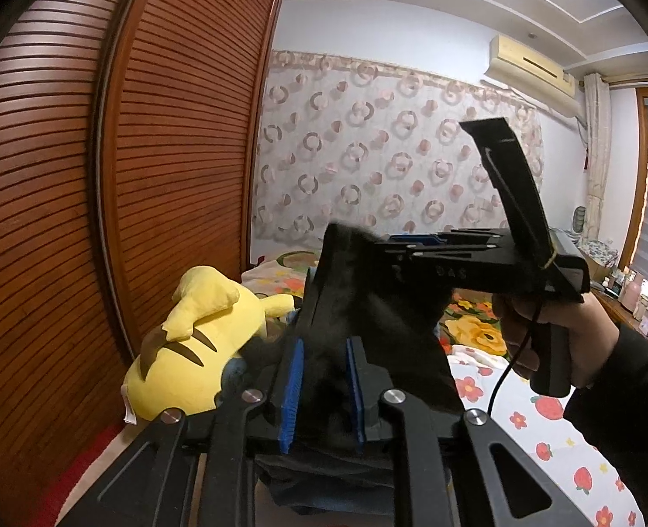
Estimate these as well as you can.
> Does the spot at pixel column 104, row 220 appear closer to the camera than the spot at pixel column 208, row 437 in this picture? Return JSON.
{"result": false}
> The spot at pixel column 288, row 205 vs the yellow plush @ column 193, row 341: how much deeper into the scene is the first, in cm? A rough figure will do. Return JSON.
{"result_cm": 159}
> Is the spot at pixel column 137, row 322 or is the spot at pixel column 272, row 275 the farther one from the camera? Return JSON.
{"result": "spot at pixel column 272, row 275"}
